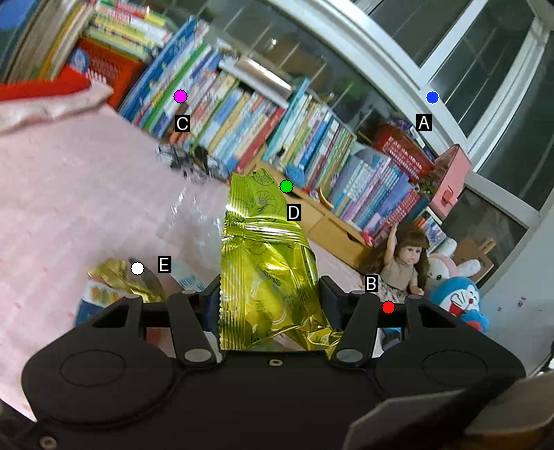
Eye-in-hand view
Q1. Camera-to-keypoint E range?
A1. About 0.223 m

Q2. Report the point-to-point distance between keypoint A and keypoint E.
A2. About 0.977 m

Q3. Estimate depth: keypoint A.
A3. About 0.721 m

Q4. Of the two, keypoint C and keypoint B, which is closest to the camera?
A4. Keypoint B

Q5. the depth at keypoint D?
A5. About 0.666 m

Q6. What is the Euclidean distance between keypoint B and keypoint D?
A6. About 0.588 m

